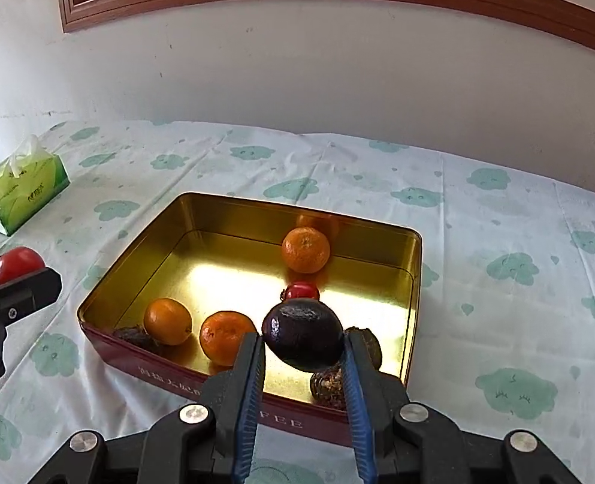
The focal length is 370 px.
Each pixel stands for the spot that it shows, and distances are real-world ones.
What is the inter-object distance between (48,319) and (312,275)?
0.263m

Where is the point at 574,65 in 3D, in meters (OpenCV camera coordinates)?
(0.469, -0.305, 0.442)

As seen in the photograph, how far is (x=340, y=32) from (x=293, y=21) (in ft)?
0.298

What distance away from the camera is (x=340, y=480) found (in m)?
0.196

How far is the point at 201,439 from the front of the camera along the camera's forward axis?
2.71 inches

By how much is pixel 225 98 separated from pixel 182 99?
0.384ft

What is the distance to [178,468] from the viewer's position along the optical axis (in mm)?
56

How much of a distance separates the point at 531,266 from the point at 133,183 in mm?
513

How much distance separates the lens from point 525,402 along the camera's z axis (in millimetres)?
223

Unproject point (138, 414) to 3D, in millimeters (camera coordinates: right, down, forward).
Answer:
(-116, 125, 230)

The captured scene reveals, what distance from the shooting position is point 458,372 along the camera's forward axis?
0.252 metres

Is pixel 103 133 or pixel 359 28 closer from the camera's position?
pixel 359 28

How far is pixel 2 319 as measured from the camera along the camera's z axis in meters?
0.120

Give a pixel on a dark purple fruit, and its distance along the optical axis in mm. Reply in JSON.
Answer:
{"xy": [302, 333], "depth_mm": 115}

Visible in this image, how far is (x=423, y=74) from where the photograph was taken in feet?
1.852

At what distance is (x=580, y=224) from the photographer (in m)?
0.392

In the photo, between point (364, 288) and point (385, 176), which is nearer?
point (364, 288)

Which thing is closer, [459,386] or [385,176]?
[459,386]
